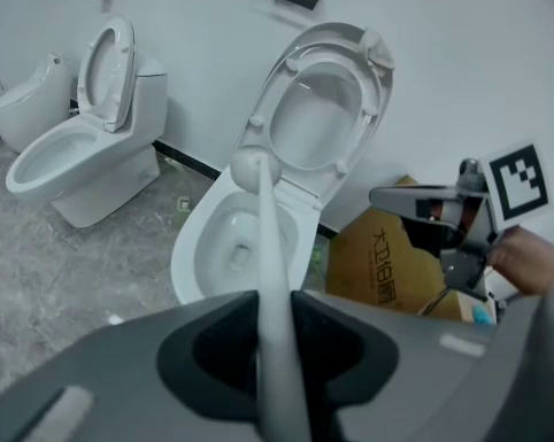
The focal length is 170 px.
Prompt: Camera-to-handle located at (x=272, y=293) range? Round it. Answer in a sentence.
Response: The picture puts the handle located at (x=272, y=293) at a depth of 10 centimetres.

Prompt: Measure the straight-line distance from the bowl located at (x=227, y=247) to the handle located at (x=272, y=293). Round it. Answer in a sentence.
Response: The straight-line distance between the bowl located at (x=227, y=247) and the handle located at (x=272, y=293) is 59 centimetres.

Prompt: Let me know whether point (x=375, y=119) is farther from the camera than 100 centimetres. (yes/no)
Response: No

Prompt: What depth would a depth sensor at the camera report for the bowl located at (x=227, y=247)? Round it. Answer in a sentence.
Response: Along the camera's viewing axis, the bowl located at (x=227, y=247) is 66 centimetres out.

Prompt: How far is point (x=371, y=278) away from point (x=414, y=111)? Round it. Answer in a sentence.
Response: The direct distance between point (x=371, y=278) and point (x=414, y=111) works out to 72 centimetres.

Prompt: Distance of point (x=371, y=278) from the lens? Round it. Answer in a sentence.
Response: In this image, the depth of point (x=371, y=278) is roughly 67 centimetres.

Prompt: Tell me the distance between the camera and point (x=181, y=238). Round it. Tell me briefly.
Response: Looking through the camera, point (x=181, y=238) is about 38 centimetres away.

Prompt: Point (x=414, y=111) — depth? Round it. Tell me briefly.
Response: The picture puts point (x=414, y=111) at a depth of 53 centimetres.

